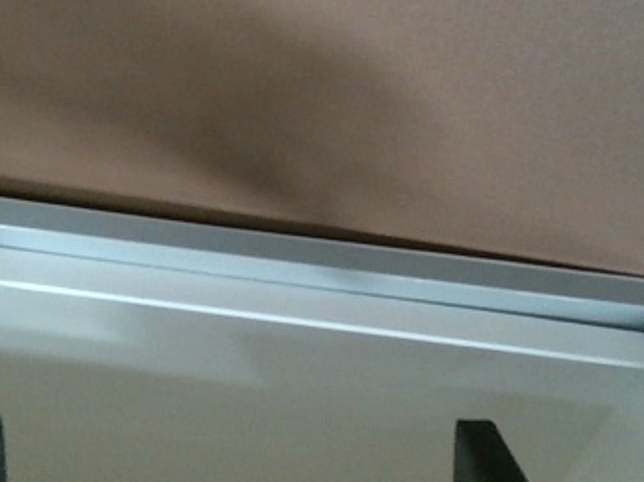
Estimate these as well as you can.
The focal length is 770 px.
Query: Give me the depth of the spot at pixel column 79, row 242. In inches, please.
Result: 7.7 inches
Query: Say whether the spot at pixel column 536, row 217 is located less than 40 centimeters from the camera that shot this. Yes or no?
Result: yes
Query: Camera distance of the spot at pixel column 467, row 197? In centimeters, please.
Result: 20.4 centimeters
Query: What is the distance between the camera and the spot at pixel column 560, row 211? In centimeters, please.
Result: 20.6 centimeters
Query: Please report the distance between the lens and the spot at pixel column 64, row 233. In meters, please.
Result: 0.196 meters
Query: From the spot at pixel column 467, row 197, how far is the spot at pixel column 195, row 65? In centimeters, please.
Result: 7.9 centimeters
